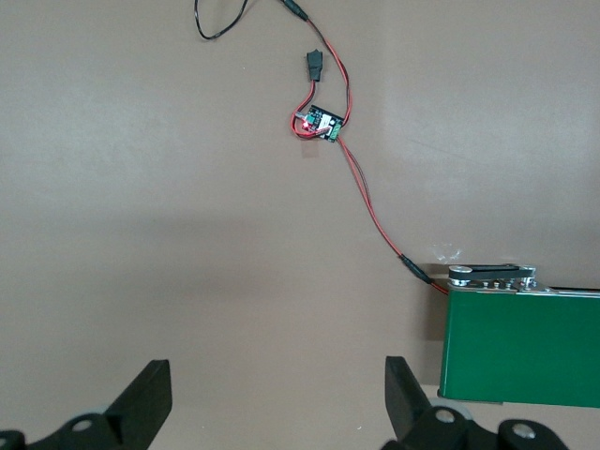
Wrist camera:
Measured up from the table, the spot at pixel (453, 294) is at 64 mm.
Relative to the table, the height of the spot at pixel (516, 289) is 60 mm.
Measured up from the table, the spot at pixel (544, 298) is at 69 mm.
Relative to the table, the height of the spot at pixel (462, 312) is 66 mm.
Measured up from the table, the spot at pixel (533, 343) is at 70 mm.
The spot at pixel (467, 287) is 64 mm above the table.
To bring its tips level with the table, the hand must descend 366 mm.
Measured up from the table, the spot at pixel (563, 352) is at 71 mm.
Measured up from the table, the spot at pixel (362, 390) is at 0 mm.
